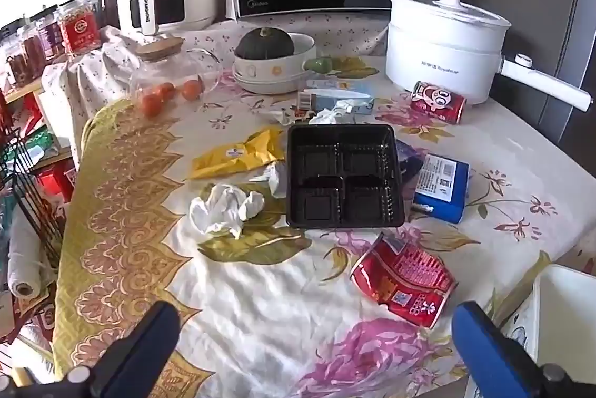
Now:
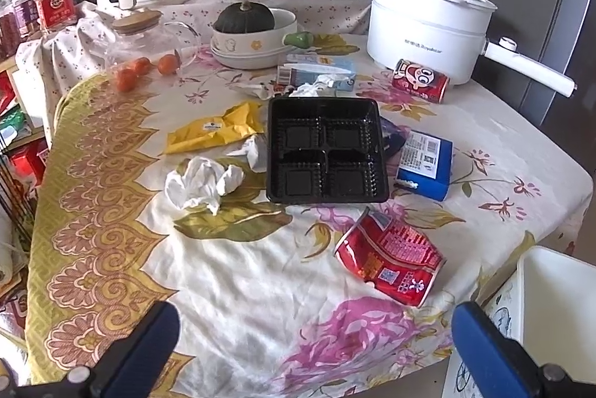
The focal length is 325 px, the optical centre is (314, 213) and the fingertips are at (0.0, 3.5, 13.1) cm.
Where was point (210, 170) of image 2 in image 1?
[232, 196]
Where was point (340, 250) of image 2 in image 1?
[356, 273]
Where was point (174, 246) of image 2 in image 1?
[198, 268]
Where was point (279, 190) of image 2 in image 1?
[298, 215]
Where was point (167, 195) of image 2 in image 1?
[191, 219]
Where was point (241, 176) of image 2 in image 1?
[262, 202]
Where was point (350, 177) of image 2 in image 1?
[368, 202]
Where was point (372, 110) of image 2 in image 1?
[388, 136]
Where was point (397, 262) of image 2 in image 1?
[410, 285]
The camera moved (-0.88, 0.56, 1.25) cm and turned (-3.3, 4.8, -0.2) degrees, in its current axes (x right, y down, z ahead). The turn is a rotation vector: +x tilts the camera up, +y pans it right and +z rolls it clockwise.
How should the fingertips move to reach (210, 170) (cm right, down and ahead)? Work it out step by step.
In image 1: (232, 196)
Lens distortion: small
Without the rotation = (232, 196) rotated by (3.3, -4.8, 0.2) degrees = (202, 176)
Shift in x = 202 - 210 = -8 px, too small to triangulate
Depth: about 29.8 cm
Right of the camera: about -10.0 cm
Down from the camera: about -4.1 cm
Offset = (right, down, depth) - fingertips = (-10.0, -4.1, 29.8) - (0.0, 3.5, 13.1) = (-10.0, -7.6, 16.7) cm
Is that point where the fingertips would close? no
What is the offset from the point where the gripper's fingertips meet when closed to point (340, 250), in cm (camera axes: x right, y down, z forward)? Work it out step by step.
In image 1: (356, 273)
Lens distortion: small
Without the rotation = (356, 273) rotated by (3.3, -4.8, 0.2) degrees = (328, 254)
Shift in x = 328 - 340 = -12 px
Pixels from centre = 328 - 314 = 14 px
Depth = (focal length * move right - pixels from centre * move ahead) / shift = (325 * (-0.88) - 14 * 1.25) / (-12) = (-286 - 17.5) / (-12) = -303.5 / (-12) = 25.3 cm
Right of the camera = (x - centre x) * depth / focal length = (340 - 314) * 25.3 / 325 = 2.0 cm
Down from the camera = (y - centre y) * depth / focal length = (250 - 213) * 25.3 / 325 = 2.9 cm
Offset = (right, down, depth) - fingertips = (2.0, 2.9, 25.3) - (0.0, 3.5, 13.1) = (2.0, -0.6, 12.2) cm
Is that point where the fingertips would close? no
